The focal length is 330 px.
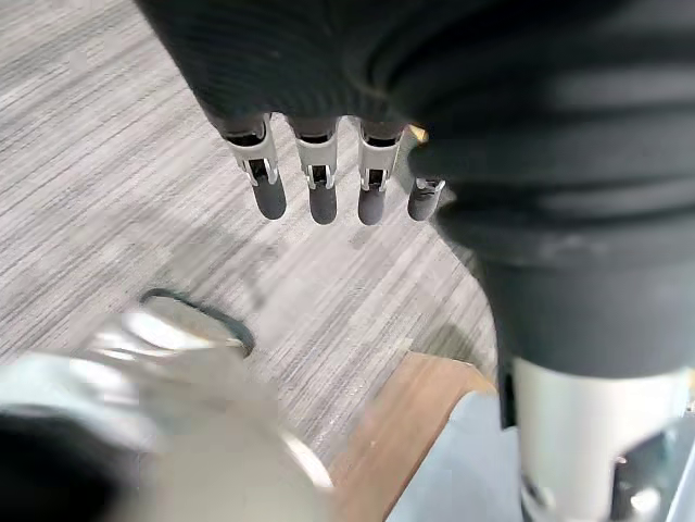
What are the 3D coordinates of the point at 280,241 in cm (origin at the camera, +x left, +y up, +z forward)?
(14.5, 5.3, 62.2)

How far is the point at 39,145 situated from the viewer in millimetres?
486

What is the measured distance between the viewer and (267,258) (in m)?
0.610

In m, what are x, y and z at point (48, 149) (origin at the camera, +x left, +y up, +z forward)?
(0.462, 0.180, 0.490)

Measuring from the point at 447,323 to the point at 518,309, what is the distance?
0.761 meters

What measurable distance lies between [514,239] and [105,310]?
0.613 meters

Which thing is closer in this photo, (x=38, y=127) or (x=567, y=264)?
(x=567, y=264)

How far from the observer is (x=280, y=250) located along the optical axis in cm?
62.1

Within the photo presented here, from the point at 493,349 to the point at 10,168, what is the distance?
99.2cm

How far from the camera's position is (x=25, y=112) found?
0.481 metres

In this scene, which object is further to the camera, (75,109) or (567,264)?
(75,109)

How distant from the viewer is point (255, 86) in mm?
80

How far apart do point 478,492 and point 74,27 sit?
0.900m

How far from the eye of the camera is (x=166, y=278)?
54.1cm

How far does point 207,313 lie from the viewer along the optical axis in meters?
0.563

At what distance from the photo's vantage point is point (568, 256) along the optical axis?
4.7cm

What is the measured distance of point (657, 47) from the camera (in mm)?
36

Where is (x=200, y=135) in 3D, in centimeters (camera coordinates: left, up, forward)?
(27.4, 23.5, 57.8)

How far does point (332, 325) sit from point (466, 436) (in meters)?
0.300

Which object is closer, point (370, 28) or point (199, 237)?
point (370, 28)

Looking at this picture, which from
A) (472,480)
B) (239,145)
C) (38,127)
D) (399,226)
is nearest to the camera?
(239,145)

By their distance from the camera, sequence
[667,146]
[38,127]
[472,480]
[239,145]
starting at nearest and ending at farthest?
[667,146] < [239,145] < [472,480] < [38,127]

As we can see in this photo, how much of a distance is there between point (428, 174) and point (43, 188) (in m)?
0.641
